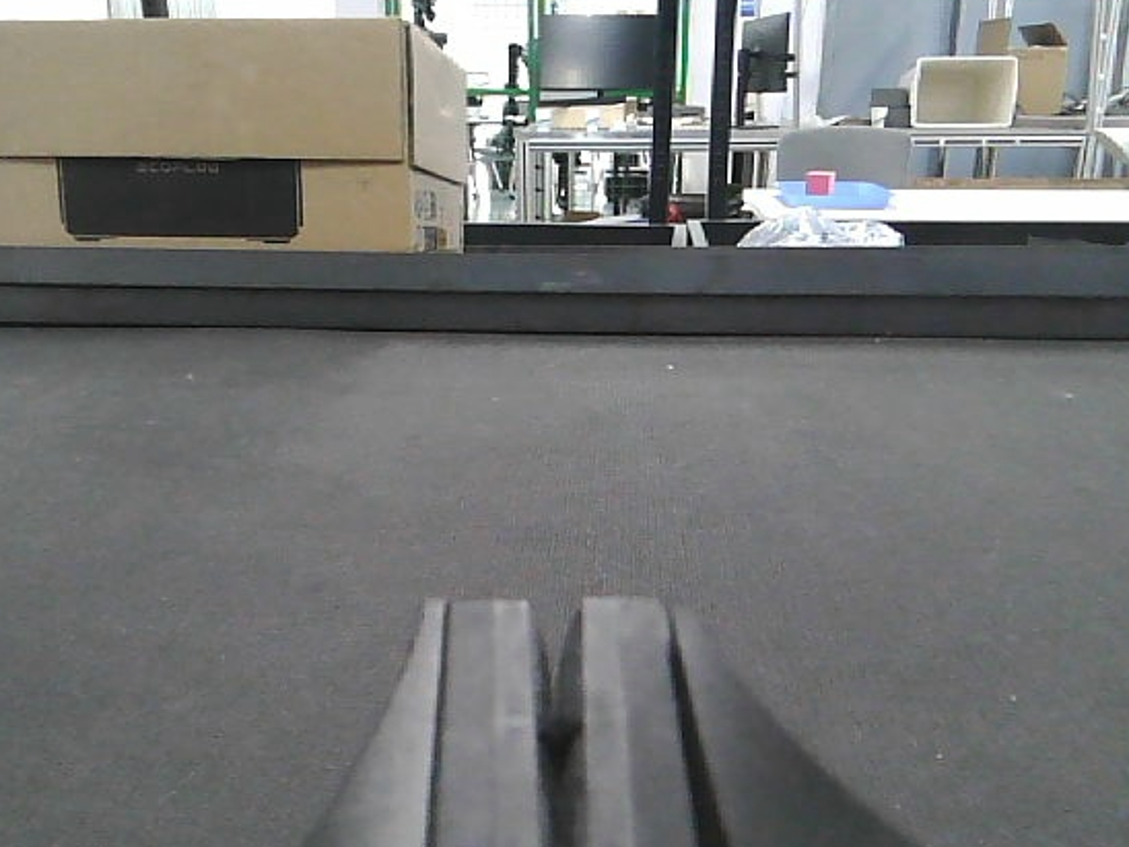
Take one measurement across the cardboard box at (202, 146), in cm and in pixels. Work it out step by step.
Physical size ~ 20.9 cm
Edge pixels: (202, 21), (202, 246)
Size in the image = 246 - 21 = 225 px
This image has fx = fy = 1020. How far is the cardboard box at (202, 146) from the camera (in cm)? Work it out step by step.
Depth = focal length * physical size / size in the image = 1020 * 20.9 / 225 = 94.7 cm
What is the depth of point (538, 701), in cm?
9.6
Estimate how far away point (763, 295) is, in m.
0.940
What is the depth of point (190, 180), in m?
0.994
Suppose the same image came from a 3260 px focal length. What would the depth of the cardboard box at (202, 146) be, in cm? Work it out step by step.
Depth = focal length * physical size / size in the image = 3260 * 20.9 / 225 = 302.8 cm
